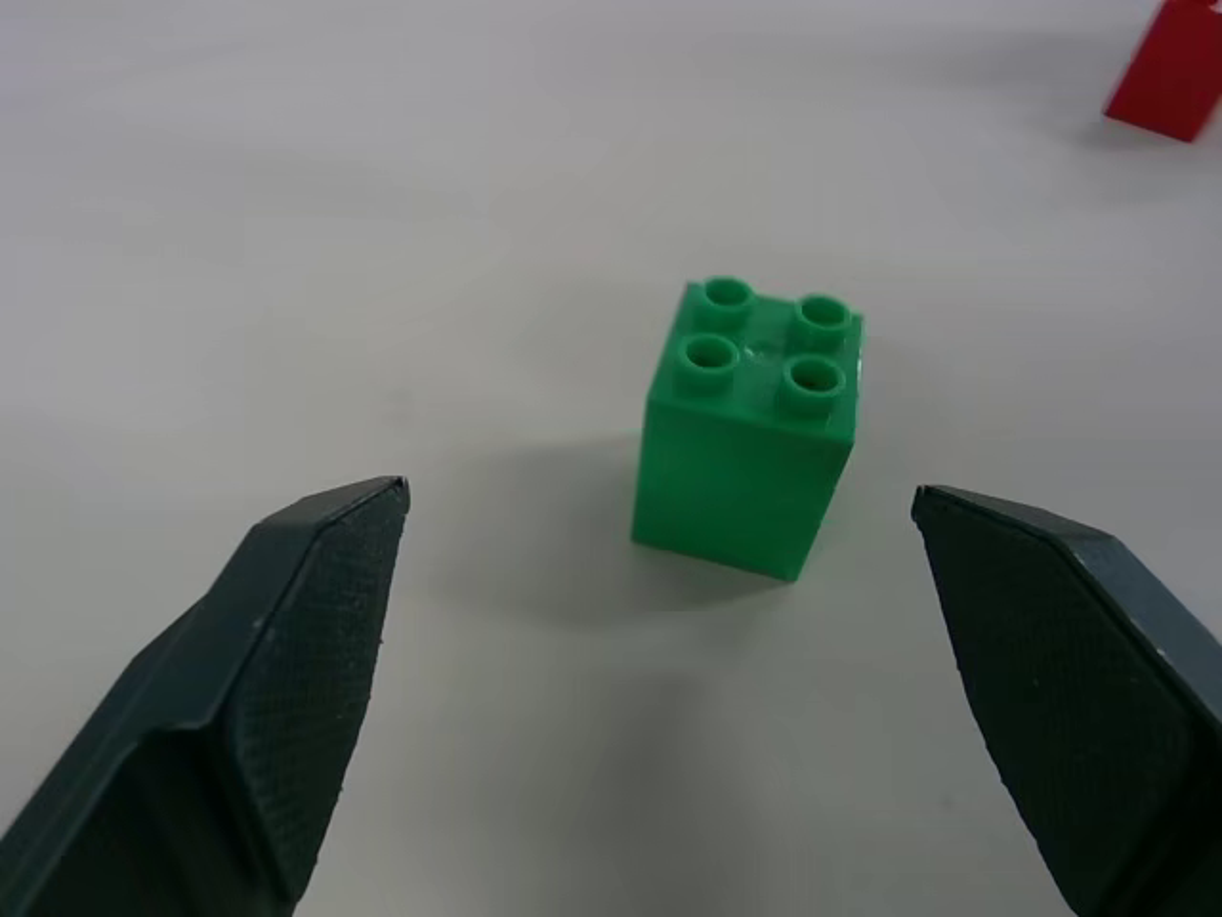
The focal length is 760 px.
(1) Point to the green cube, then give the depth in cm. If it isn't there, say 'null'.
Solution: 749,432, 11.2 centimetres
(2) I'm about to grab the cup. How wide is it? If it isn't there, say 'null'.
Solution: null
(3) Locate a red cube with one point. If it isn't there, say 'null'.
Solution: 1167,85
